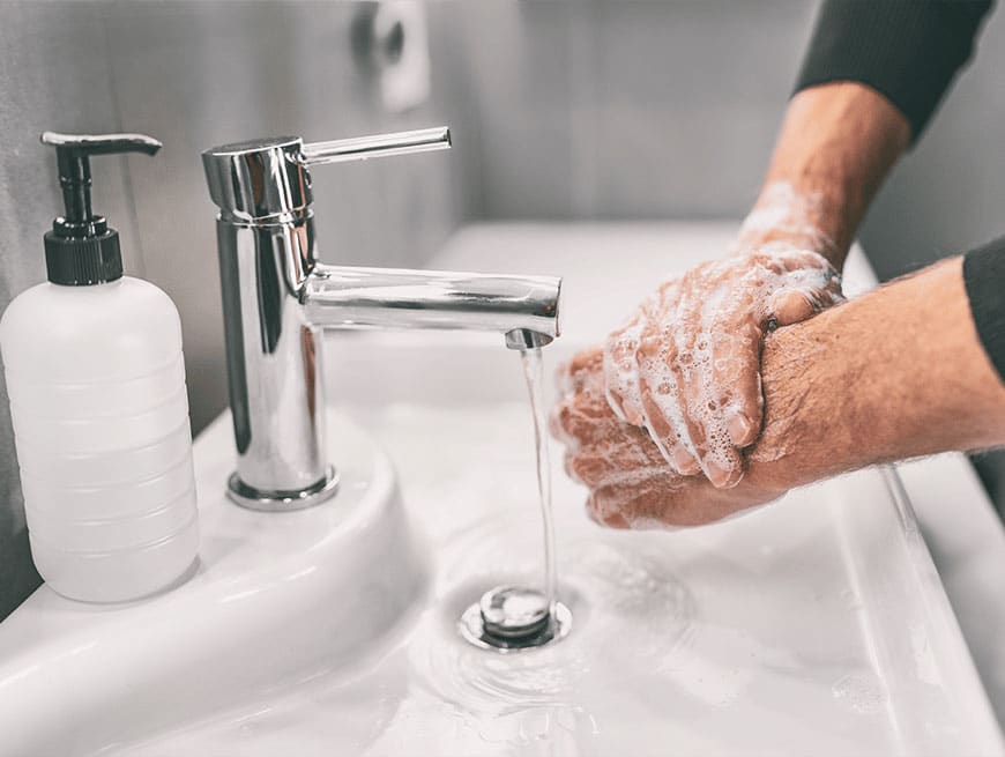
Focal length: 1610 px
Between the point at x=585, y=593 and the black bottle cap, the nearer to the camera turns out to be the black bottle cap.
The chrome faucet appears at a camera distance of 29.6 inches.
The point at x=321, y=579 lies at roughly 29.5 inches from the camera.
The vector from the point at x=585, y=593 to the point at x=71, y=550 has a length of 10.5 inches.
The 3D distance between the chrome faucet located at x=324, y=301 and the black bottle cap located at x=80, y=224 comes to 5.0 inches.
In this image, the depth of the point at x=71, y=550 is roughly 27.3 inches.
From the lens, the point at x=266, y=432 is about 30.7 inches away.
